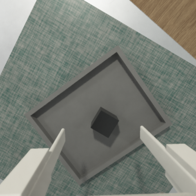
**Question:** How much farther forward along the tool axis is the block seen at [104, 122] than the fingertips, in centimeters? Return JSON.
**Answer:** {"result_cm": 6.5}

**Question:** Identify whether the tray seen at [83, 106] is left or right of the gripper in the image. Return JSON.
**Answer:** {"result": "left"}

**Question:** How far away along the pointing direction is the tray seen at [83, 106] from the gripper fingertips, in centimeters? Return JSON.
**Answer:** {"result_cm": 10.0}

